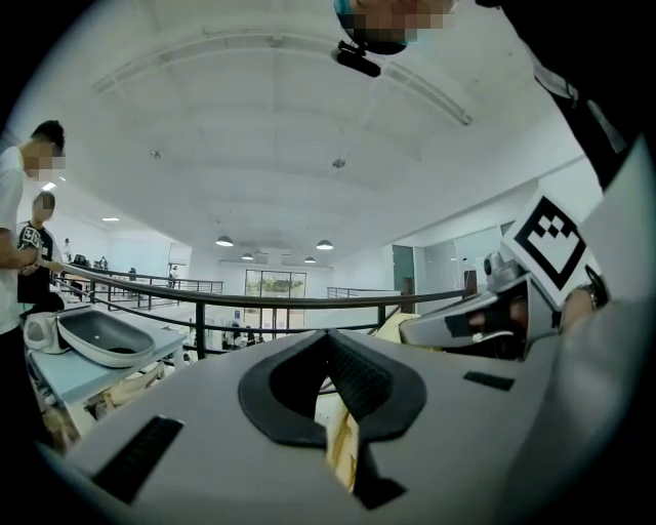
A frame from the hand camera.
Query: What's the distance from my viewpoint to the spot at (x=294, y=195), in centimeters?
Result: 411.5 cm
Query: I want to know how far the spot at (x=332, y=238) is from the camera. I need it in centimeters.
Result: 642.7 cm
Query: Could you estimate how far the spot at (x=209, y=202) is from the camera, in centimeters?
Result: 390.2 cm
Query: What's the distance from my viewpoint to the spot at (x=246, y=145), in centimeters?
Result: 235.0 cm
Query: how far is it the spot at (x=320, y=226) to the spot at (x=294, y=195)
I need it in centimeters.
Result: 200.4 cm
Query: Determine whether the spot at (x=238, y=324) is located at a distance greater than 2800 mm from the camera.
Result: Yes
